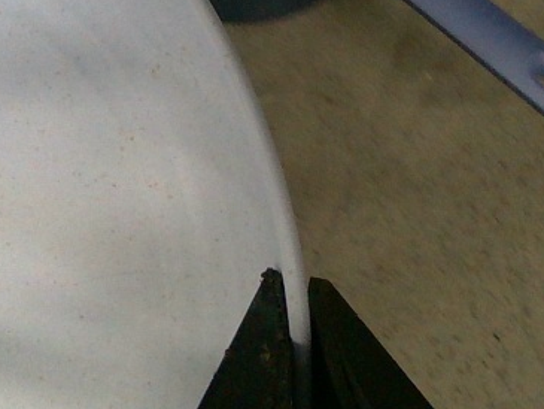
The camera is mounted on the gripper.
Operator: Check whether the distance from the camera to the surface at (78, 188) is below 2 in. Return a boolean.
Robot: false
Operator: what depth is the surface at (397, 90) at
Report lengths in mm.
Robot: approximately 378 mm
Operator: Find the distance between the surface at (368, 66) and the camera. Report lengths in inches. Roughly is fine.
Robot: approximately 15 in
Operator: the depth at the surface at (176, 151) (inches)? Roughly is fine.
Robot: approximately 4 in
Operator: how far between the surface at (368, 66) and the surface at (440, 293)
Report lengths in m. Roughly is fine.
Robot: approximately 0.15 m
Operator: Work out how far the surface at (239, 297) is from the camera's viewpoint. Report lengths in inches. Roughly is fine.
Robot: approximately 4 in
